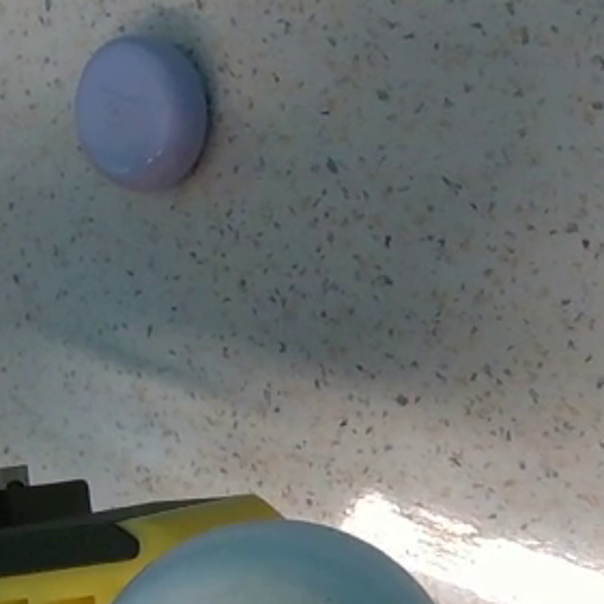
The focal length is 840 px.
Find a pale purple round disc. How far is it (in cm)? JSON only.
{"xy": [138, 99], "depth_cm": 26.5}
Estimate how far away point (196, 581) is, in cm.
9.8
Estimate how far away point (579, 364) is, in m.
0.229
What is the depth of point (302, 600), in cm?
9.7
